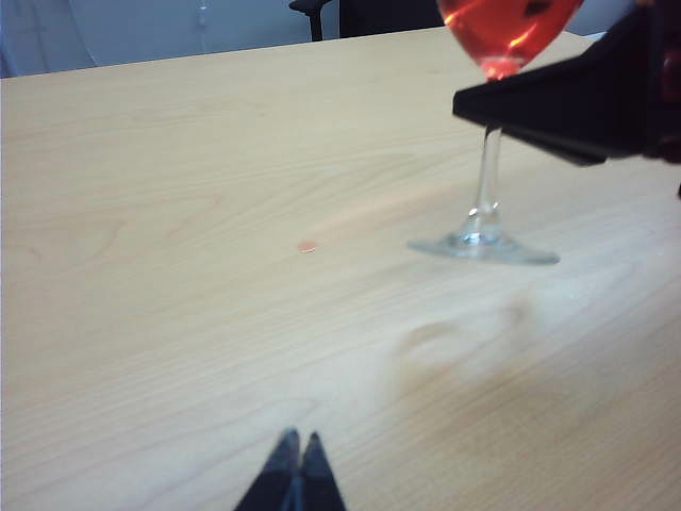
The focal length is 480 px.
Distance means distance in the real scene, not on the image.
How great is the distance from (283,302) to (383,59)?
1.687 feet

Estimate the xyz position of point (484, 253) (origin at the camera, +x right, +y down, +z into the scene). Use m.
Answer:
(0.095, -0.002, 0.341)

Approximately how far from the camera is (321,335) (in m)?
0.28

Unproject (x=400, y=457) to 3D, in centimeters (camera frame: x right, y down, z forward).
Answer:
(2.3, 9.1, 22.0)

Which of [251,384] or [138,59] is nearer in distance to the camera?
[251,384]

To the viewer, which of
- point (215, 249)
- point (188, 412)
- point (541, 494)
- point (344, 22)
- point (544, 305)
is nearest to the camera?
point (541, 494)

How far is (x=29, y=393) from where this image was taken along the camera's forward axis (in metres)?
0.24

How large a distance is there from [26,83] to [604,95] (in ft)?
2.11

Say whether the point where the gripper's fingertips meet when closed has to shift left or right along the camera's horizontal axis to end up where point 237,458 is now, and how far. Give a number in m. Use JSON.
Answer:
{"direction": "left", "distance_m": 0.041}

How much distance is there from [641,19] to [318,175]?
28.1 centimetres

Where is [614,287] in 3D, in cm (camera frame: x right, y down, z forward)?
(17.3, 2.0, 31.7)

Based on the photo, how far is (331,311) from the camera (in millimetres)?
292

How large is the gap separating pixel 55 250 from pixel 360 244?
0.21m

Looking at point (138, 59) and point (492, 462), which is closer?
point (492, 462)

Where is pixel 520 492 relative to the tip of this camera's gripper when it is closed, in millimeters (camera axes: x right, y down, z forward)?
(83, 64, 114)

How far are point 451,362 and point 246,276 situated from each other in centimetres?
14.1

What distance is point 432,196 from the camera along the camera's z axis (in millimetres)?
402

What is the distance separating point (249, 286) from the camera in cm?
30.7

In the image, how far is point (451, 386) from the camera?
0.25 meters

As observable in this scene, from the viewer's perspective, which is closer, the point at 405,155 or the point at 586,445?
the point at 586,445

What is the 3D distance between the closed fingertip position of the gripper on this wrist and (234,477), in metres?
0.14

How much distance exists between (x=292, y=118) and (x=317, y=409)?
0.36 metres

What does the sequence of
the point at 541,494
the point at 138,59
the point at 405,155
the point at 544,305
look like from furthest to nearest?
the point at 138,59 → the point at 405,155 → the point at 544,305 → the point at 541,494

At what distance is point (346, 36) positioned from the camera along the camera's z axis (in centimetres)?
203.3

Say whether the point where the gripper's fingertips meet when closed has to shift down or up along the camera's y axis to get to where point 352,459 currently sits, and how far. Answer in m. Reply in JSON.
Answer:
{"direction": "down", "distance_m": 0.054}

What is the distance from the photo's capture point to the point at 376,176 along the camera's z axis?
427 mm

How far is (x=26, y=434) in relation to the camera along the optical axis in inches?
8.79
